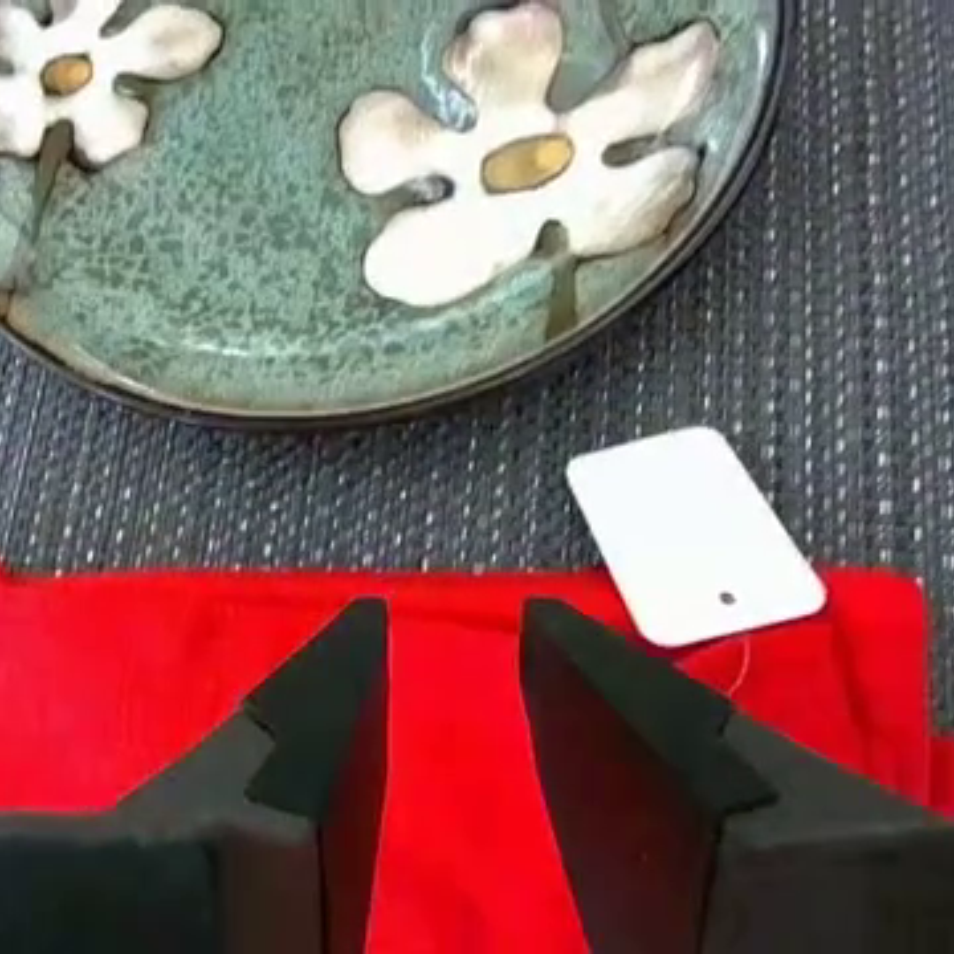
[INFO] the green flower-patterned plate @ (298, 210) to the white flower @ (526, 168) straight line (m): 0.05
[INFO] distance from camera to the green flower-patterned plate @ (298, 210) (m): 0.19
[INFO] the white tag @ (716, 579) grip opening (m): 0.03
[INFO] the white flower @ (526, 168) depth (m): 0.19
